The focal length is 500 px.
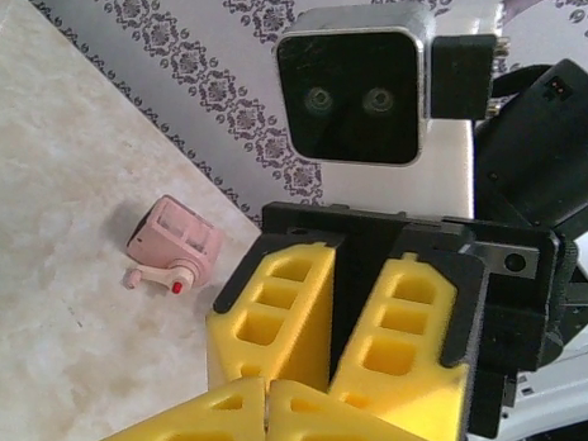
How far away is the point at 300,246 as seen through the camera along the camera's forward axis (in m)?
0.151

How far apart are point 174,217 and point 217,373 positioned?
0.403 m

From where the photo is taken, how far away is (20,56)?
0.592 meters

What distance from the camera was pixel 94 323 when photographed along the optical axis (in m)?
0.428

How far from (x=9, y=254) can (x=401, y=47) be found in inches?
15.70

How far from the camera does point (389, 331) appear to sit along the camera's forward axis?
11.8cm

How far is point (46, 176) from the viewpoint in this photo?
498 millimetres

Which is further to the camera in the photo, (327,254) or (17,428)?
(17,428)

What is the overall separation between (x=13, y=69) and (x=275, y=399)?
62.5 centimetres

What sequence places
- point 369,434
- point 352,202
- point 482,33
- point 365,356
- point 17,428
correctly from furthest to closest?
point 17,428
point 352,202
point 482,33
point 365,356
point 369,434

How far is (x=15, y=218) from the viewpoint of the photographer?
1.446 ft

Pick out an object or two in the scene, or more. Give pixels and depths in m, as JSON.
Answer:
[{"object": "pink toy", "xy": [174, 252], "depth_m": 0.491}]

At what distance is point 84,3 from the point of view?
74.4cm

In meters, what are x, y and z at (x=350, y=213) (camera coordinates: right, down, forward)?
(0.018, -0.002, 0.166)

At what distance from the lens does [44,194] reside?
1.582 ft

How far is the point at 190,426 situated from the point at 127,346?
398mm

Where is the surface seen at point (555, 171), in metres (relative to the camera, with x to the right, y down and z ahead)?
(0.104, -0.019, 0.203)

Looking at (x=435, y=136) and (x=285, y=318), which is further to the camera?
(x=435, y=136)
